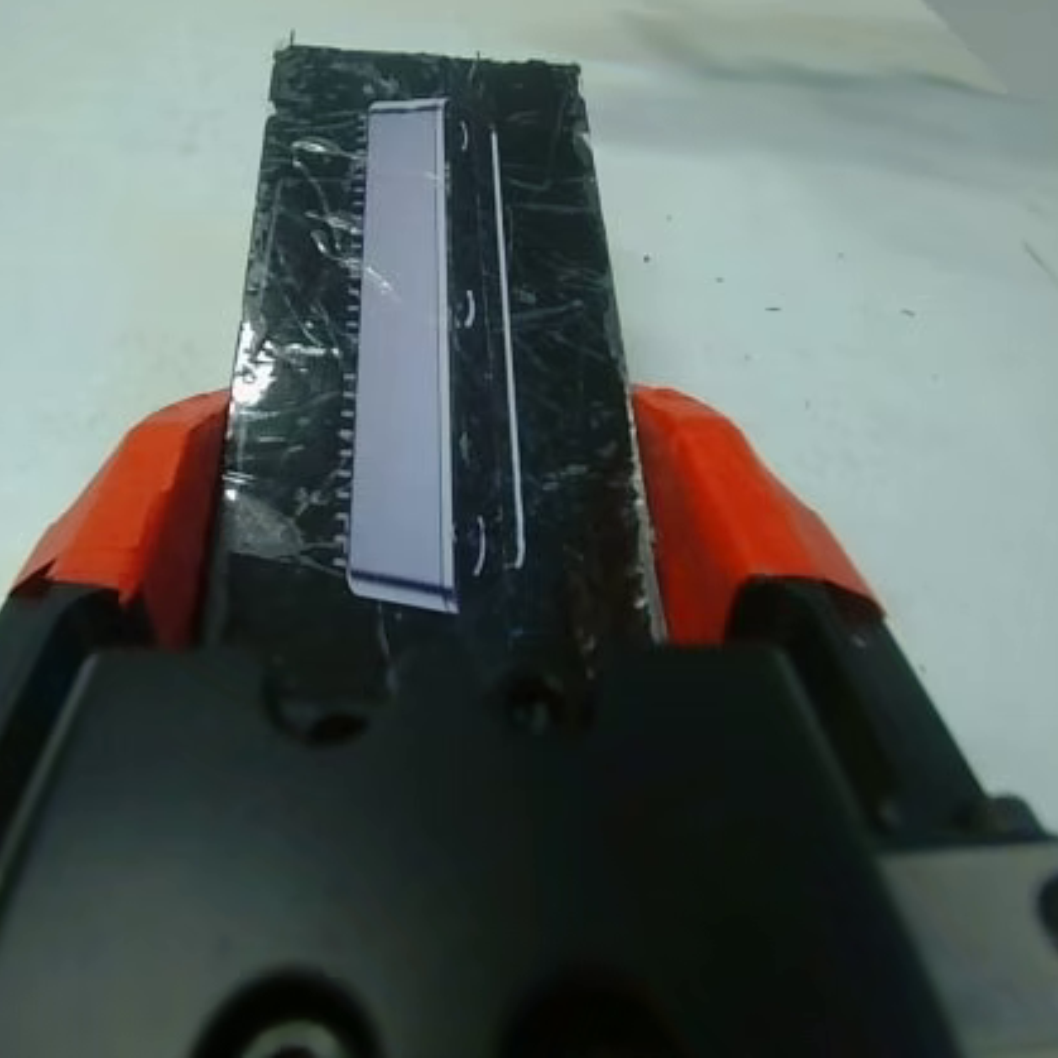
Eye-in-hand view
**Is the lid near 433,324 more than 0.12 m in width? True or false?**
False

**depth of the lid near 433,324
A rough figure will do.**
0.12 m

